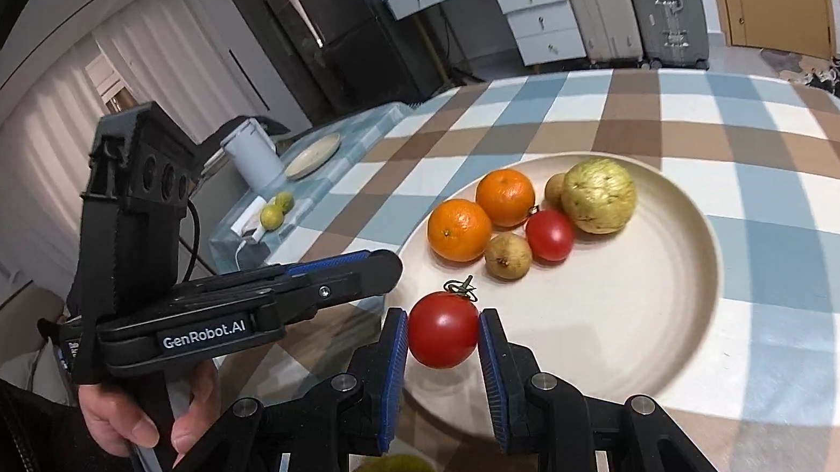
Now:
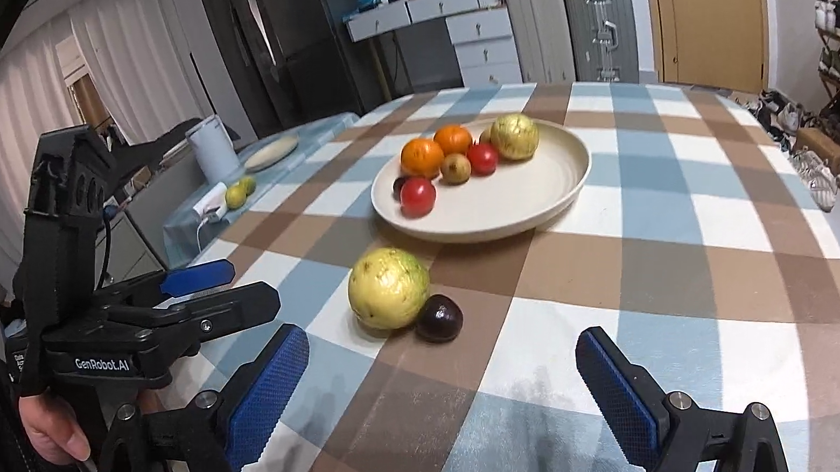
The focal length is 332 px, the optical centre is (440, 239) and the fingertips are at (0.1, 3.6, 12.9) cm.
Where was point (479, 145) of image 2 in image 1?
[544, 211]
